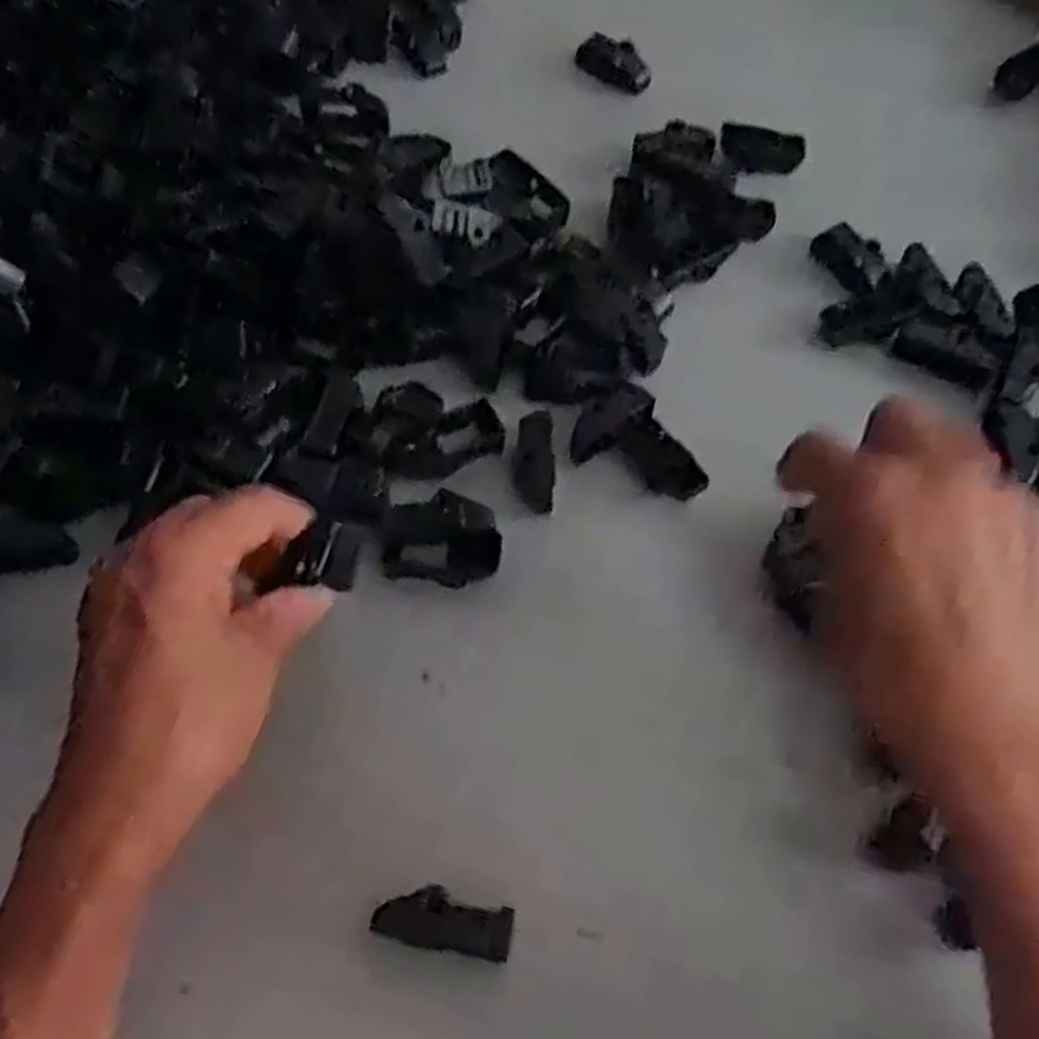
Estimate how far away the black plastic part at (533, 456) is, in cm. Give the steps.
Edges: (535, 410), (535, 514)
Real size ≈ 4.6 cm
Size in pixels = 514 - 410 = 104 px
Focal length ≈ 940 px
Depth = focal length · real size / size in pixels = 940 · 4.6 / 104 = 41.6 cm
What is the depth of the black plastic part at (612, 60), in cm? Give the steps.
Edges: (577, 47), (651, 80)
Real size ≈ 4.7 cm
Size in pixels = √((651 - 577)² + (80 - 47)²) = 81 px
Depth = focal length · real size / size in pixels = 940 · 4.7 / 81 = 54.5 cm
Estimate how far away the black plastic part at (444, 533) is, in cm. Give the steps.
Edges: (380, 538), (501, 538)
Real size ≈ 5.1 cm
Size in pixels = 501 - 380 = 121 px
Depth = focal length · real size / size in pixels = 940 · 5.1 / 121 = 39.6 cm
